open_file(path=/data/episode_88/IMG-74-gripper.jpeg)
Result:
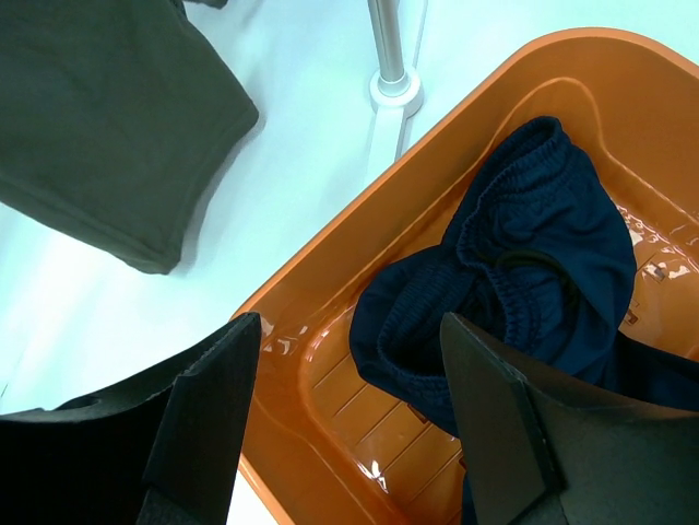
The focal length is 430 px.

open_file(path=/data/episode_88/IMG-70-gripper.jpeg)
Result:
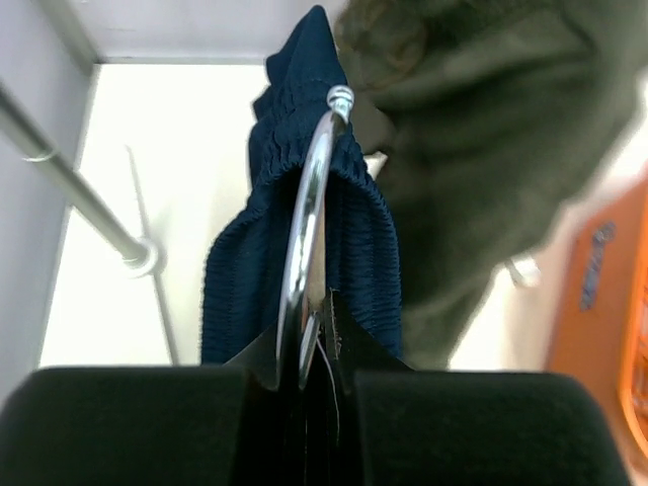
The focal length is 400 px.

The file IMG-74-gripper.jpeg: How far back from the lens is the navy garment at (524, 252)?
Roughly 32.6 centimeters.
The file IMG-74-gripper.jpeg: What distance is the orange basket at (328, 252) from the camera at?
Roughly 30.1 centimeters.
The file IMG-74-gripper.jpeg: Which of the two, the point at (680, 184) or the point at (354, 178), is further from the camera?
The point at (354, 178).
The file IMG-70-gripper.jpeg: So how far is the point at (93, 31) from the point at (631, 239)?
Roughly 79.7 centimeters.
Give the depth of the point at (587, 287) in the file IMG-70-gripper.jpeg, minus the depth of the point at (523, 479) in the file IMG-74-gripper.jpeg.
38.7 centimeters.
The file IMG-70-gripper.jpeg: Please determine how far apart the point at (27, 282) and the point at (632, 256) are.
Roughly 70.6 centimeters.
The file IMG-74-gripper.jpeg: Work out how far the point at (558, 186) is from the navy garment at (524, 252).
Roughly 6.2 centimeters.
